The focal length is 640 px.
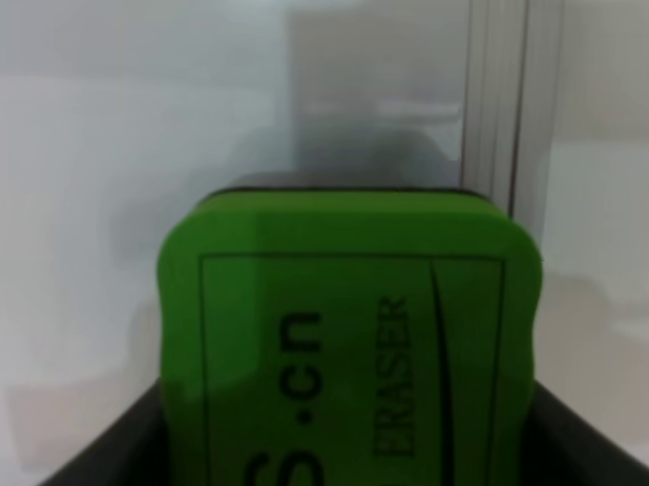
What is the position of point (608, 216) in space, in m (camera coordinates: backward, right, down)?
(-0.152, 0.067, -0.006)

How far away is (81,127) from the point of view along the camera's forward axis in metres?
0.14

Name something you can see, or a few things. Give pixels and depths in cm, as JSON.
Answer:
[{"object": "eraser", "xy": [349, 345], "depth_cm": 9.4}]

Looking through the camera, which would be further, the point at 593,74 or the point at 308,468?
the point at 593,74

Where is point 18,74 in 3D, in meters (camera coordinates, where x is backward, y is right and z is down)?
(-0.134, -0.063, -0.035)

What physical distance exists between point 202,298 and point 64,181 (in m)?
0.07

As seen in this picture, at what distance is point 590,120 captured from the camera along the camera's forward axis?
0.469 feet

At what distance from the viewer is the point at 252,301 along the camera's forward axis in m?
0.09

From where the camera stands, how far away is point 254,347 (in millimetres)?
94

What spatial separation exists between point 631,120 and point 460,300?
79 millimetres

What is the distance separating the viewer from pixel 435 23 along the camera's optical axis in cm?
13.3

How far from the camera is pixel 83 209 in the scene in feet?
0.47

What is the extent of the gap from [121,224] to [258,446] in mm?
71

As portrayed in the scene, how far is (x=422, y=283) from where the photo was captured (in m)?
0.09

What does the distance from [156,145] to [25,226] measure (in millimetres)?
36

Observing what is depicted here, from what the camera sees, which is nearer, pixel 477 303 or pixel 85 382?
pixel 477 303

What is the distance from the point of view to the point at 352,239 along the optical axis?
0.298ft
